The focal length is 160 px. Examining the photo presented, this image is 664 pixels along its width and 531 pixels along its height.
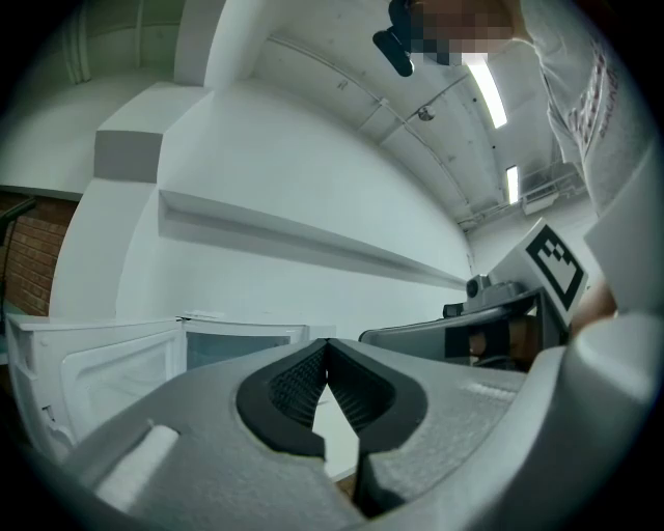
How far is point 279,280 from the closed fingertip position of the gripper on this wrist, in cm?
74.1

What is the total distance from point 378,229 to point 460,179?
9.600ft

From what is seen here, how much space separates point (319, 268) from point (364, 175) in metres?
0.956

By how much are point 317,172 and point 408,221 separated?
105.6 centimetres

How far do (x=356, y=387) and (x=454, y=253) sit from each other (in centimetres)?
316.6

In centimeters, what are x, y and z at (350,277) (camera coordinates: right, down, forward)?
(13.5, 10.5, 106.7)

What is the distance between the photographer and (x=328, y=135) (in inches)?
46.92

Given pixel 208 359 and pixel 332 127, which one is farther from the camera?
pixel 332 127

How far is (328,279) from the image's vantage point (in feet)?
3.165

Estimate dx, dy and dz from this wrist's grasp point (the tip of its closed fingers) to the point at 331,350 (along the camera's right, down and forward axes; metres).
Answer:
(-0.007, 0.007, -0.011)

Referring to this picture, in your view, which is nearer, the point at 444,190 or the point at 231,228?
the point at 231,228

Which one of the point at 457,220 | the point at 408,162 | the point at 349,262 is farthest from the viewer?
the point at 457,220

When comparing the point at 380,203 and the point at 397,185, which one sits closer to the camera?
the point at 380,203

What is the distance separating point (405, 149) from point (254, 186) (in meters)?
2.238

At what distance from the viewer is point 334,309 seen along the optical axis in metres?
0.930

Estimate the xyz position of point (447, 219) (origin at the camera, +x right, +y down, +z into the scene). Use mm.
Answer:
(2421, -889, 2739)

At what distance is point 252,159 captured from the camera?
712 millimetres

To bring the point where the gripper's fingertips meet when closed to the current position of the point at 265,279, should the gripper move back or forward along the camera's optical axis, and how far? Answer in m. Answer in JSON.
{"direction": "forward", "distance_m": 0.646}

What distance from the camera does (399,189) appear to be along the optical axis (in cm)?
164.5

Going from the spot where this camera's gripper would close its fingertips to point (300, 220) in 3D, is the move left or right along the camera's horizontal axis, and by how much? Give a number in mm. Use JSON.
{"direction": "left", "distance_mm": 161}

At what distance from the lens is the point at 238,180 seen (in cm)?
64.0

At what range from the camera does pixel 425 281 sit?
5.609ft

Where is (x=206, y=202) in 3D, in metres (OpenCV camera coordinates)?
(-0.546, -0.264, 0.564)

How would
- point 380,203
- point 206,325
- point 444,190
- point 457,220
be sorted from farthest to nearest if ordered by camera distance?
point 457,220
point 444,190
point 380,203
point 206,325

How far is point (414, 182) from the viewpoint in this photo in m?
2.108

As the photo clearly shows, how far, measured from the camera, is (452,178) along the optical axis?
2.174 m

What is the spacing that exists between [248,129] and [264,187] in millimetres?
502
